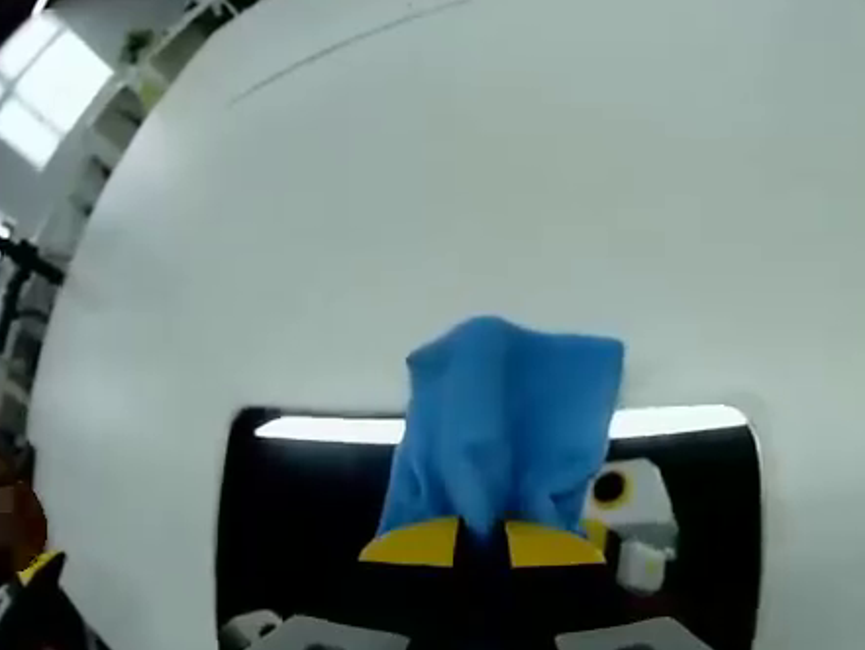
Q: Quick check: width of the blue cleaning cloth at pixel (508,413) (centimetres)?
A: 6.2 cm.
